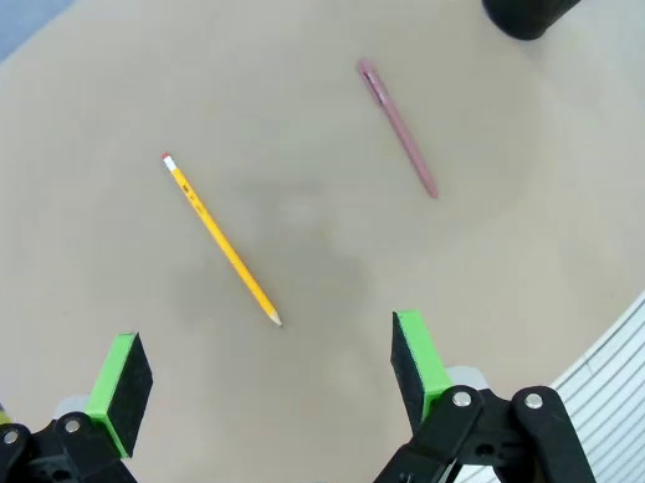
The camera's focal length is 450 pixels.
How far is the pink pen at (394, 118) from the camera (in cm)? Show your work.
Physical size ~ 14.0 cm
Endpoints: (361, 60), (438, 194)
Size in pixels = sqrt((438 - 361)**2 + (194 - 60)**2) = 155 px
Depth = focal length * physical size / size in pixels = 450 * 14.0 / 155 = 40.6 cm
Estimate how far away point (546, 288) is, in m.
0.37
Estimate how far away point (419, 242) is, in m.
0.38
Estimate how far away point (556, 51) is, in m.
0.38
